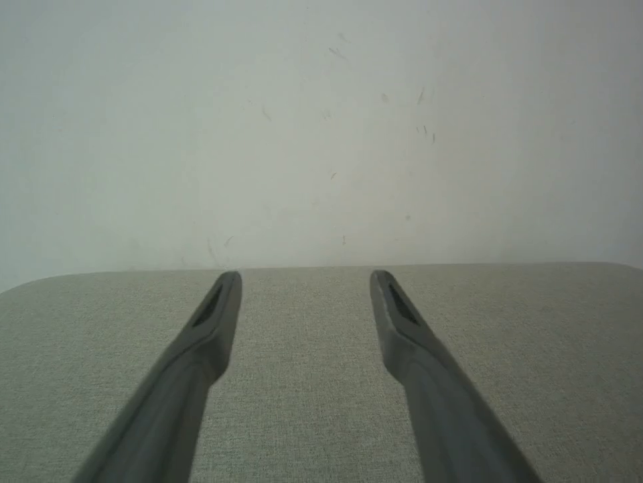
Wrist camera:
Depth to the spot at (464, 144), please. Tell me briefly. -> Roughly 598 mm.
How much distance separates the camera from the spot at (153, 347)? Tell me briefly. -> The camera is 328 mm from the spot at (153, 347).
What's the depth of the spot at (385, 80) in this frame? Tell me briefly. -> Maybe 539 mm.
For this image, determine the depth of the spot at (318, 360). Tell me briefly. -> The spot at (318, 360) sits about 312 mm away.
